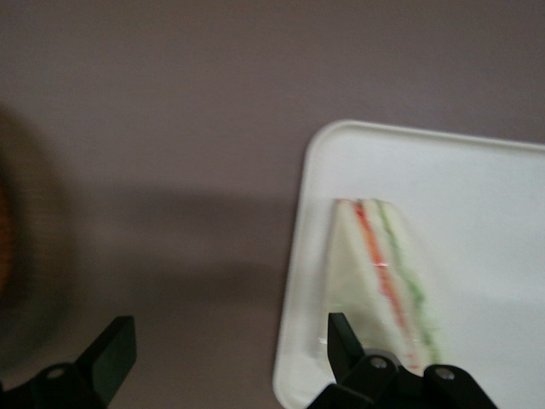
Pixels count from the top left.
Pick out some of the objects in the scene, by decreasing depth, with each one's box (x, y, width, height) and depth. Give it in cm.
- white plastic tray: [273, 121, 272, 288], 27.7 cm
- wrapped triangular sandwich: [324, 199, 116, 175], 26.6 cm

